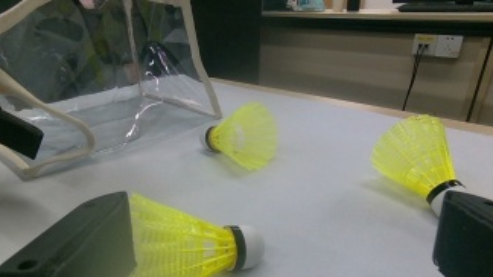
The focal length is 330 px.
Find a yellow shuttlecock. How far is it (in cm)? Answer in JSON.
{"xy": [411, 157], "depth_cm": 25.8}
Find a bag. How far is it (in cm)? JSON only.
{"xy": [87, 64], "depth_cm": 34.9}
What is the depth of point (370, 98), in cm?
152.9
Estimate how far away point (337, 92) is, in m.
1.628
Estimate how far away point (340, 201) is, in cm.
26.9
